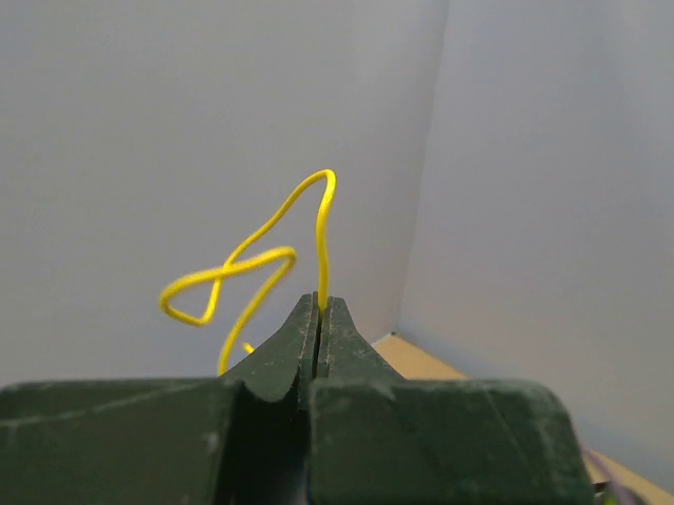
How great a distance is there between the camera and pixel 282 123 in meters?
0.614

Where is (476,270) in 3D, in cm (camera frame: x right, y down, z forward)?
(30.0, 2.8, 90.4)

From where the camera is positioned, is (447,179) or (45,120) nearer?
(45,120)

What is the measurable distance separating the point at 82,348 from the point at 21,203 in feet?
0.676

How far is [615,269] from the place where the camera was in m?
0.710

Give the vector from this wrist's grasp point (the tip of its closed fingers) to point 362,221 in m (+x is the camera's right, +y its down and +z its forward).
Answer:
(0.052, -0.091, 0.694)

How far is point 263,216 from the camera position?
657 mm

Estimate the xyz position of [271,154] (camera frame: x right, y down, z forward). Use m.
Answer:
(-0.104, -0.157, 0.620)

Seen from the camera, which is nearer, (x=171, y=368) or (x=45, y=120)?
(x=45, y=120)

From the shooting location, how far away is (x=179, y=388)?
34mm

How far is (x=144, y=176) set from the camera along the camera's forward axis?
50.1cm

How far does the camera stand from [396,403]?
0.033m

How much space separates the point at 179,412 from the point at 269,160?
0.620 m

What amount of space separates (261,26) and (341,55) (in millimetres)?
153

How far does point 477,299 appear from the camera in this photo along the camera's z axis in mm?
918

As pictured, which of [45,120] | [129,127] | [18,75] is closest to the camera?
[18,75]

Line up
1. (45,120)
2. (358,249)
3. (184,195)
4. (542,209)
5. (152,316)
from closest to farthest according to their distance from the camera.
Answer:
(45,120), (184,195), (152,316), (542,209), (358,249)

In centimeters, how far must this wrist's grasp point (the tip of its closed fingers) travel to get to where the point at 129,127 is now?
42.8

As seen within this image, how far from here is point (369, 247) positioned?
893mm

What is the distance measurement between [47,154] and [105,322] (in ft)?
0.742

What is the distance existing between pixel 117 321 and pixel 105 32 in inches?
13.76

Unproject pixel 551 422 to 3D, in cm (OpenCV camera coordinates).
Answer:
(1.7, 1.3, 3.2)

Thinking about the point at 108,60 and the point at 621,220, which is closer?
the point at 108,60

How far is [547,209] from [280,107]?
1.705 feet

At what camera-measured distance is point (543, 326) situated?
2.703 feet

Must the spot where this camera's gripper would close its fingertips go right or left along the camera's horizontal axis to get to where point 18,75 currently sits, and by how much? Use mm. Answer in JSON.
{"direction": "left", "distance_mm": 295}

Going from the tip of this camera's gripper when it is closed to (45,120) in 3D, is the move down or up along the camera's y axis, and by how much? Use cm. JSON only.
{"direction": "up", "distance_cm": 15.5}
